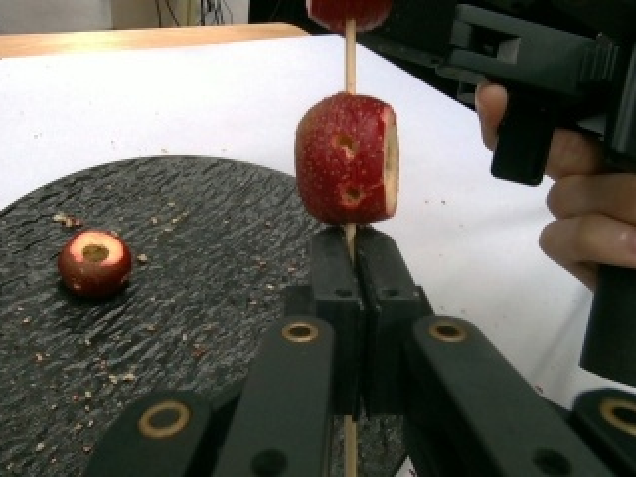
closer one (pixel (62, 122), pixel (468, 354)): pixel (468, 354)
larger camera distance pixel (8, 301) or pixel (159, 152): pixel (159, 152)
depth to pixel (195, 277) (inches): 8
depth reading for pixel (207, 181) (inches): 10
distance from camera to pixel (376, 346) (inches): 3
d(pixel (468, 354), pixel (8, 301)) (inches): 7
